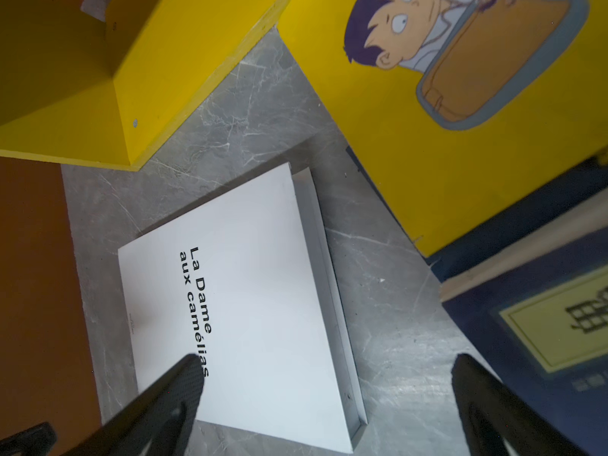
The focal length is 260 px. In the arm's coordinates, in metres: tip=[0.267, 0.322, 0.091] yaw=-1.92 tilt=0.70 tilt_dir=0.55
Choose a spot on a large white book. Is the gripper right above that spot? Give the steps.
Large white book: pixel (246, 308)
Going straight down, the gripper lands at: (392, 300)
Error right in the image ≈ -0.102 m
Error up in the image ≈ -0.016 m
Image right, in the arm's axes = (cos(yaw), sin(yaw)) = (cos(-1.92), sin(-1.92)) = (-0.342, -0.940)
Image up, in the arm's axes = (-sin(yaw), cos(yaw)) = (0.940, -0.342)
Move = error right × image right + error up × image up = -0.102 × (-0.342, -0.940) + (-0.016) × (0.940, -0.342) = (0.020, 0.101) m
Target = tip + move = (0.267, 0.322) + (0.020, 0.101) = (0.287, 0.423) m
Length of the move = √(0.020² + 0.101²) = 0.103 m
Lined up (within 0.02 m)? 0.103 ≥ 0.02, so no
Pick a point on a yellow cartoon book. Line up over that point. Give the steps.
Yellow cartoon book: pixel (483, 166)
Going straight down, the gripper lands at: (392, 300)
Error right in the image ≈ 0.048 m
Error up in the image ≈ 0.070 m
Image right, in the arm's axes = (cos(yaw), sin(yaw)) = (cos(-1.92), sin(-1.92)) = (-0.342, -0.940)
Image up, in the arm's axes = (-sin(yaw), cos(yaw)) = (0.940, -0.342)
Move = error right × image right + error up × image up = 0.048 × (-0.342, -0.940) + 0.070 × (0.940, -0.342) = (0.049, -0.069) m
Target = tip + move = (0.267, 0.322) + (0.049, -0.069) = (0.316, 0.253) m
Length of the move = √(0.049² + (-0.069)²) = 0.085 m
Lined up before the move (within 0.02 m)? 0.085 ≥ 0.02, so no
